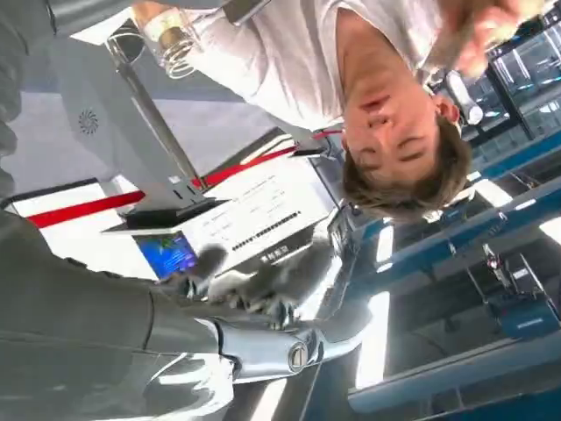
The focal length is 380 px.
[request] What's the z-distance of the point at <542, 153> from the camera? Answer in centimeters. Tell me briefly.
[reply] The point at <542, 153> sits 504.4 centimeters from the camera.
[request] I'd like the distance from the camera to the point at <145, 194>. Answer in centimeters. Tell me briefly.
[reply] The z-distance from the camera to the point at <145, 194> is 150.1 centimeters.
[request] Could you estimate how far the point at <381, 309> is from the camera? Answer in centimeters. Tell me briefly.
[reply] The distance from the camera to the point at <381, 309> is 374.0 centimeters.
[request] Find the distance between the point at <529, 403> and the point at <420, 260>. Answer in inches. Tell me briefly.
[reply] Going straight from the point at <529, 403> to the point at <420, 260> covers 78.7 inches.
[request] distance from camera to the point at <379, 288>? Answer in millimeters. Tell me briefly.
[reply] The point at <379, 288> lies at roughly 4081 millimeters from the camera.
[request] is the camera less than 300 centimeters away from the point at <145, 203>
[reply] yes
